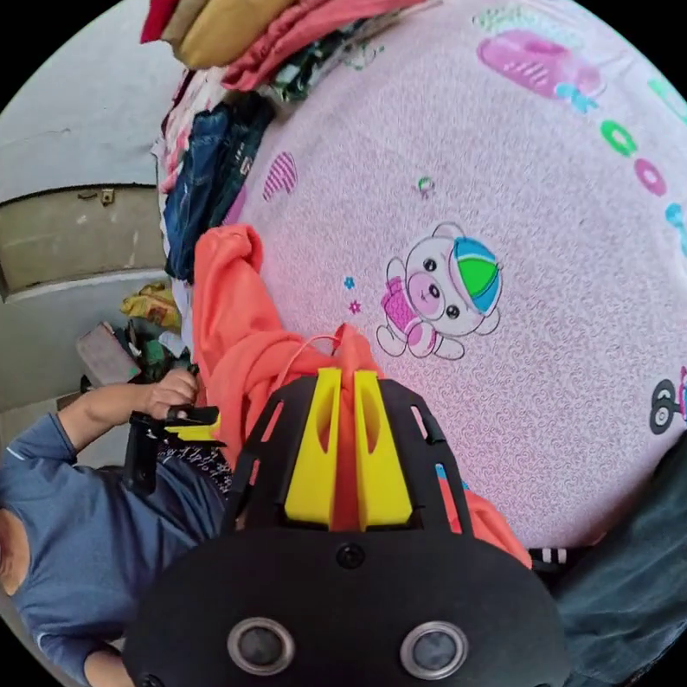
Prompt: What distance separates the point at <409, 354> from the camera? Answer in a sentence.
Response: The point at <409, 354> lies at roughly 29.2 centimetres from the camera.

Prompt: How far is the point at <491, 409> from me, looking through this camera? Answer in a sentence.
Response: The estimated depth of the point at <491, 409> from the camera is 23.5 centimetres.

Prompt: What is the distance between the camera and the point at <308, 182>? Answer in a sentence.
Response: The distance from the camera to the point at <308, 182> is 35.4 centimetres.

Prompt: Guess how far the point at <151, 292> is from the lens. Answer in a sentence.
Response: The image puts the point at <151, 292> at a depth of 221.1 centimetres.

Prompt: the depth at the point at <509, 328>? Answer in a sentence.
Response: The range from the camera to the point at <509, 328> is 21.7 centimetres.

Prompt: Tell me how far it is between the point at <334, 168> and the point at <491, 409>. Answer in a sentence.
Response: The distance separating the point at <334, 168> and the point at <491, 409> is roughly 39.1 centimetres.

